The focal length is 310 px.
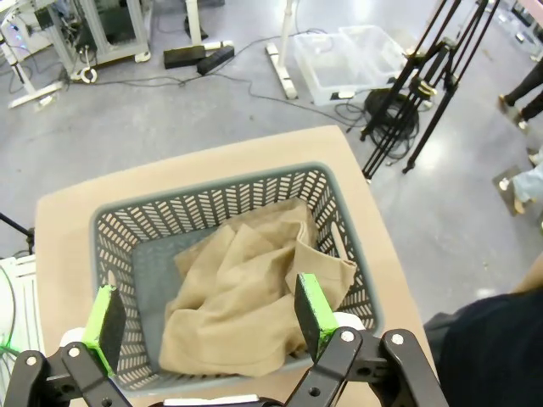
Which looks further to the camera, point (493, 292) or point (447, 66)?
point (493, 292)

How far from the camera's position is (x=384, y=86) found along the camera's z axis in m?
1.73

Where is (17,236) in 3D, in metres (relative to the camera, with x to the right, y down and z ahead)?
(-1.377, 0.140, 1.261)

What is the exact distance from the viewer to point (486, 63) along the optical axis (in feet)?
7.00

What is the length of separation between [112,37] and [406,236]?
2139 mm

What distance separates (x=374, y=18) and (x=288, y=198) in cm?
256.7

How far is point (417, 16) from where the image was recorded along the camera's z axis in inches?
91.43

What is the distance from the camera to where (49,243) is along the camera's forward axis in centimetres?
43.5

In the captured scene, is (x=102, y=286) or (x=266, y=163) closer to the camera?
(x=102, y=286)

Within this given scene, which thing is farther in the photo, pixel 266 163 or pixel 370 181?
pixel 370 181

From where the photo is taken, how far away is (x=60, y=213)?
1.505ft

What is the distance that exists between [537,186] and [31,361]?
2007 millimetres

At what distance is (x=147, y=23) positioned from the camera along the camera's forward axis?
1.76 m

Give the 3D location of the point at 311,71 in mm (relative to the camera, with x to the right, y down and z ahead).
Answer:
(227, -786, 1622)

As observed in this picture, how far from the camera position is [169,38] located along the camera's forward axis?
1888 mm

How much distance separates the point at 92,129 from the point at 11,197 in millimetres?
652

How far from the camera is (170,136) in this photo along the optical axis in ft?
5.13

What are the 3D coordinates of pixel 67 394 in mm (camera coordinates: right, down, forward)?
(-69, 62, 74)

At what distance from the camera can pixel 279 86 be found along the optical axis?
1752 mm

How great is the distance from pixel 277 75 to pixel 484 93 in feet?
5.57

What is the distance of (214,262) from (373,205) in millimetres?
283

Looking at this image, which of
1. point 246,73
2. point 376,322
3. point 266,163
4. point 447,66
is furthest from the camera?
point 246,73

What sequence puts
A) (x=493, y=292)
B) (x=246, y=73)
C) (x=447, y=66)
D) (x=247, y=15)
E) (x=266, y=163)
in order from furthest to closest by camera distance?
1. (x=247, y=15)
2. (x=246, y=73)
3. (x=493, y=292)
4. (x=447, y=66)
5. (x=266, y=163)
